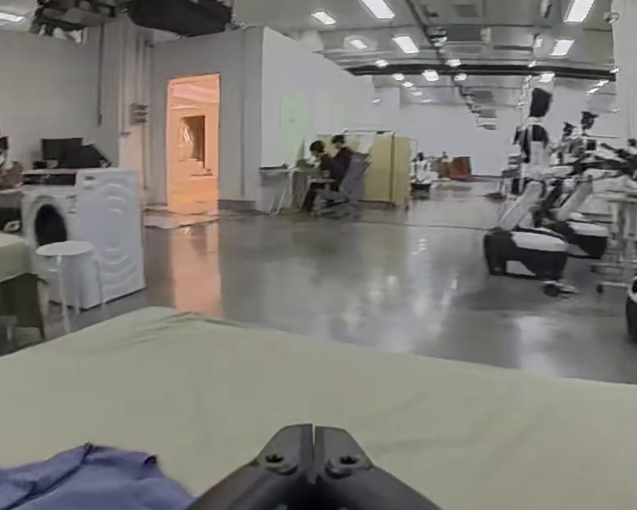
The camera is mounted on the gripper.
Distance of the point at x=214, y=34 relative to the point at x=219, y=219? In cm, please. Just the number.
330
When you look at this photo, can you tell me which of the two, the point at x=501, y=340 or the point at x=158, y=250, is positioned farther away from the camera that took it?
point at x=158, y=250
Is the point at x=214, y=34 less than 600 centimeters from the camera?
no
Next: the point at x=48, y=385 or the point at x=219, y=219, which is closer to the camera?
point at x=48, y=385
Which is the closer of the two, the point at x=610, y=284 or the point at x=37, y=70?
point at x=610, y=284
